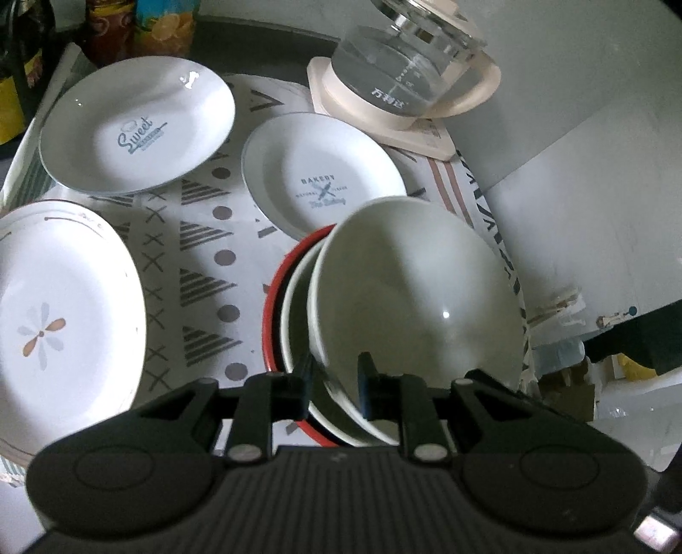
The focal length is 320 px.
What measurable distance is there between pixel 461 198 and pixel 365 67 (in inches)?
9.69

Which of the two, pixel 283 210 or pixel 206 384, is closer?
pixel 206 384

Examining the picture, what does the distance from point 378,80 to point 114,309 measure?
1.165 ft

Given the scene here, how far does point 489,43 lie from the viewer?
0.424 m

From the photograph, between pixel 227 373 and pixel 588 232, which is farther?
pixel 588 232

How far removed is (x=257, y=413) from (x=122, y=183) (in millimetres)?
275

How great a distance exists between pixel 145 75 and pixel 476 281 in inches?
15.95

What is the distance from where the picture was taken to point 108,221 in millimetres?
225

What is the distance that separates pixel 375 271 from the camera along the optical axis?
0.699 ft

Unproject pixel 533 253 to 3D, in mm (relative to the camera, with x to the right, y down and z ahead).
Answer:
(667, -106, 925)

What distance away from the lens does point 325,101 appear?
356mm

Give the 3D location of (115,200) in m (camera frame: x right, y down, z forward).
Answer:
(-0.203, -0.077, 0.233)

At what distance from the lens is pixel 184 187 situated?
0.882 feet

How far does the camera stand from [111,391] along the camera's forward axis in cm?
17.6

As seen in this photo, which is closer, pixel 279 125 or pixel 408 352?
pixel 408 352

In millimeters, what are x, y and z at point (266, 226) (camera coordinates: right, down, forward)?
(-66, -55, 292)

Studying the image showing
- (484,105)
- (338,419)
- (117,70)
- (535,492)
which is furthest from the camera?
(484,105)

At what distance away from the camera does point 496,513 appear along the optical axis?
0.127 feet

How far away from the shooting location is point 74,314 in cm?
18.7

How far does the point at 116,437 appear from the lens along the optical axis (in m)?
0.055

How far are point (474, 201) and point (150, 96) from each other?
482 mm

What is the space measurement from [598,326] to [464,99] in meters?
0.801

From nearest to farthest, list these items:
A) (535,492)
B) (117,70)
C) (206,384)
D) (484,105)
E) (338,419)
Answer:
(535,492) < (206,384) < (338,419) < (117,70) < (484,105)
